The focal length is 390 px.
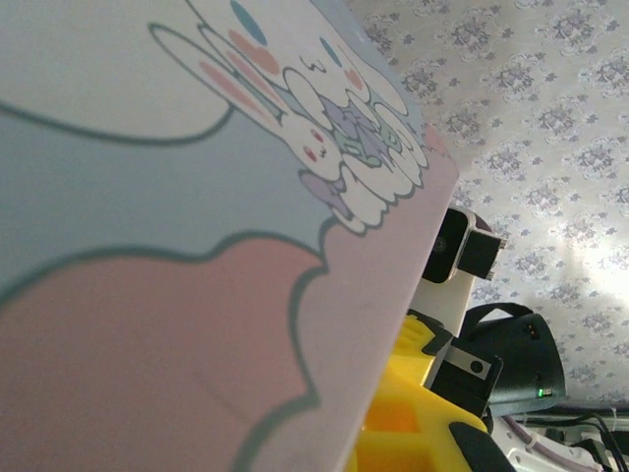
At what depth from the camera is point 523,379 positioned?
24.8 centimetres

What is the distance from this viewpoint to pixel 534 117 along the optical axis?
21.56 inches

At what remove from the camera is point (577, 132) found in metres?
0.55

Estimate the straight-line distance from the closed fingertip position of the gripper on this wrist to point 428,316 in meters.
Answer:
0.13

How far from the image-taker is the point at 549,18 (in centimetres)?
49.8

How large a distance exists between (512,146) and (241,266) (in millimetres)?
606

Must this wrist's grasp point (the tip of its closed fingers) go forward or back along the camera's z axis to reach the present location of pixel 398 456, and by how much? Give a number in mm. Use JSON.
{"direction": "back", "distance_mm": 34}

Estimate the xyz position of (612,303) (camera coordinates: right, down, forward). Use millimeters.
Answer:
(505, 115, 655)

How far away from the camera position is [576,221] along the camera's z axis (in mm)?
603

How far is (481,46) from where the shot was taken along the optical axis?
1.699 ft

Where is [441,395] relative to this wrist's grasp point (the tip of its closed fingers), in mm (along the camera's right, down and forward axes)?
(61, 46, 103)

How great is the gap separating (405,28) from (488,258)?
42.7cm

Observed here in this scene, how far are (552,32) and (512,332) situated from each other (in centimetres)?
45.2

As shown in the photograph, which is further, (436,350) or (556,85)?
(556,85)

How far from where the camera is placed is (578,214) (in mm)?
598

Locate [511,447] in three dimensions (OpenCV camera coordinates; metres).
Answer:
(0.168, 0.185, 0.333)

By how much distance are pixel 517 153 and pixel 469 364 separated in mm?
468

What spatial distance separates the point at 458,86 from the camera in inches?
21.27

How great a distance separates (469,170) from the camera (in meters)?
0.59

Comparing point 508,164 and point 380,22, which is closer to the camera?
point 380,22

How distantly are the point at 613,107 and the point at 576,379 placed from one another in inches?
19.60

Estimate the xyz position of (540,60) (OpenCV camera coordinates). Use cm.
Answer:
(30.0, -23.9, 51.8)

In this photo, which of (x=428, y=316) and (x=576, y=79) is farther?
(x=576, y=79)

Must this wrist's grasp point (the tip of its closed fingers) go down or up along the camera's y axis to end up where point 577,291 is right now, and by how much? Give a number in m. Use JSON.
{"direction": "down", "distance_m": 0.059}

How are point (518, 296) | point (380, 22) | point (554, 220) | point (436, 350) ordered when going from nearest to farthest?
point (436, 350) → point (380, 22) → point (554, 220) → point (518, 296)

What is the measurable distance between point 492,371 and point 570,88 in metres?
0.50

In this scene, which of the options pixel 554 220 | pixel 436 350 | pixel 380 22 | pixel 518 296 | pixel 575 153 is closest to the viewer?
pixel 436 350
